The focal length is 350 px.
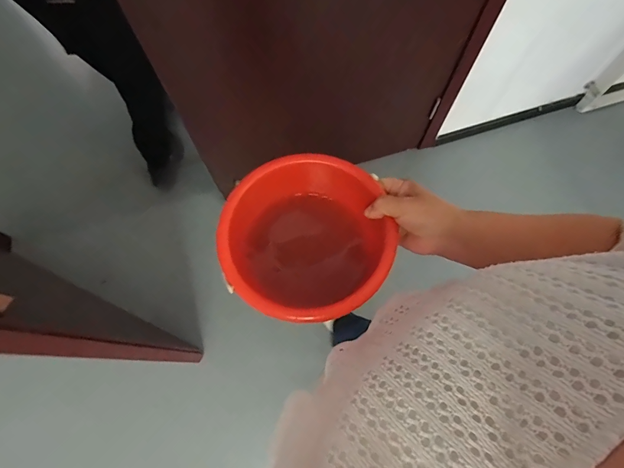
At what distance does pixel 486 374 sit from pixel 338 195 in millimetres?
296

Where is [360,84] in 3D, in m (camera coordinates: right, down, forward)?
(0.177, -0.548, 1.296)

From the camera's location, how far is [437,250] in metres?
0.380

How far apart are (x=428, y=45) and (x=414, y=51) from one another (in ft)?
0.151

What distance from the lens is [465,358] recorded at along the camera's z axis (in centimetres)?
23.1

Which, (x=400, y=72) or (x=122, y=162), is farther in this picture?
(x=122, y=162)

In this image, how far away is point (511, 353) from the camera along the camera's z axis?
21.6 centimetres

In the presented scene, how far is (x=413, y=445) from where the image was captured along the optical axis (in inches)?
7.68

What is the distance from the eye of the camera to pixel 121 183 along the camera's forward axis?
55.97 inches

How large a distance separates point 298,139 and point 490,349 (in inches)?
48.80

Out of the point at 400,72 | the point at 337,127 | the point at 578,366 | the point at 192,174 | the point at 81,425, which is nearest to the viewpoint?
the point at 578,366

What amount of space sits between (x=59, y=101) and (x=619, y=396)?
162.9cm

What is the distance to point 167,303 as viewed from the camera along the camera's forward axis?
55.48 inches

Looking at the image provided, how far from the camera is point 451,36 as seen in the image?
45.21 inches

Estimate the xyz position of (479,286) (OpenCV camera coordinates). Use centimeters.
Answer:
(12.4, 3.9, 26.1)

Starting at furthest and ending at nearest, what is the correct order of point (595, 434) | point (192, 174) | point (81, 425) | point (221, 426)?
point (192, 174) > point (221, 426) > point (81, 425) > point (595, 434)

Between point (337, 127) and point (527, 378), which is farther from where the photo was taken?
point (337, 127)

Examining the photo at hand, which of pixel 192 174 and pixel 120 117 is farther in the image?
pixel 192 174

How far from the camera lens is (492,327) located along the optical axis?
0.761 feet

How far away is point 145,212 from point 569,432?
1.544m

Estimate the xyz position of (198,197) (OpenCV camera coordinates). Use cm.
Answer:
(-50.1, -16.4, 156.3)

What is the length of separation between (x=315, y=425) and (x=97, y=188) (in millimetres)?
1433

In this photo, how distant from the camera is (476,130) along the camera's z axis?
1.673 metres
